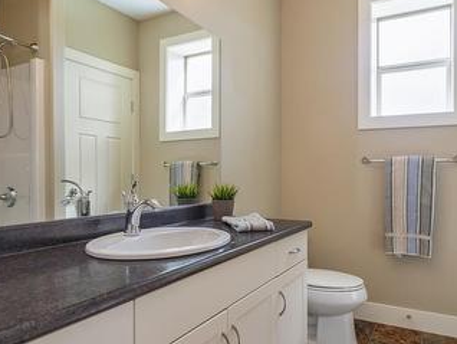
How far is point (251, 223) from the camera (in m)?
1.447
